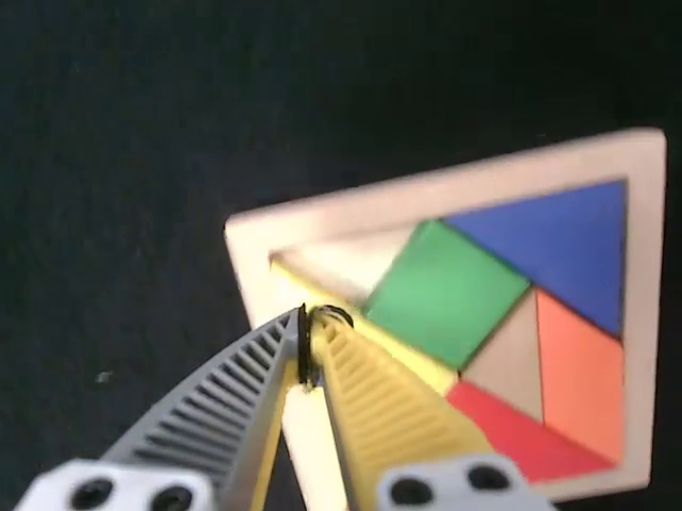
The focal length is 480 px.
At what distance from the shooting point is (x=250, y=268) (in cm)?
13.2

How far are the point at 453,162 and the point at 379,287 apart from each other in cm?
4.0

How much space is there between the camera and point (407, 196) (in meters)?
0.128

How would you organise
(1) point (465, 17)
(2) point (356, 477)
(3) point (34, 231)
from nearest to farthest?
(2) point (356, 477) → (1) point (465, 17) → (3) point (34, 231)

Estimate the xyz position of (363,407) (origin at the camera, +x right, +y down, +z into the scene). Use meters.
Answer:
(0.007, 0.030, 0.092)

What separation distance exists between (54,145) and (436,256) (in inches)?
4.13

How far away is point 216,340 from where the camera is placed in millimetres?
147

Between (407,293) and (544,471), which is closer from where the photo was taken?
(407,293)

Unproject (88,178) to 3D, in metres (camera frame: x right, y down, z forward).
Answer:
(-0.064, -0.019, 0.129)

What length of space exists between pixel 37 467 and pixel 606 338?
0.618 ft

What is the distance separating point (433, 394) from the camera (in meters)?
0.095

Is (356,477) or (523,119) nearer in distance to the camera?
(356,477)

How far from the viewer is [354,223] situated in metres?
0.131

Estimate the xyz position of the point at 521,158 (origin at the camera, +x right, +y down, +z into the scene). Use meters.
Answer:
(0.049, -0.023, 0.124)

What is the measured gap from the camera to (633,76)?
0.387 feet

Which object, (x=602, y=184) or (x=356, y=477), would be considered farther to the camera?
(x=602, y=184)

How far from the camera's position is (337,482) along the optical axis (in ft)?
0.522

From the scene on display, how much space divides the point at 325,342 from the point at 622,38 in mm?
101

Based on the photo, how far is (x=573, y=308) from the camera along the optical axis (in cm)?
13.8

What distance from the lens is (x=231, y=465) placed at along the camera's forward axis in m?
0.079

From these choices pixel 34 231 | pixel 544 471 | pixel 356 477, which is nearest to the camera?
pixel 356 477

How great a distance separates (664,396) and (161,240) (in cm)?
16.0

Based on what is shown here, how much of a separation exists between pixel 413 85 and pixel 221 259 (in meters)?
0.069
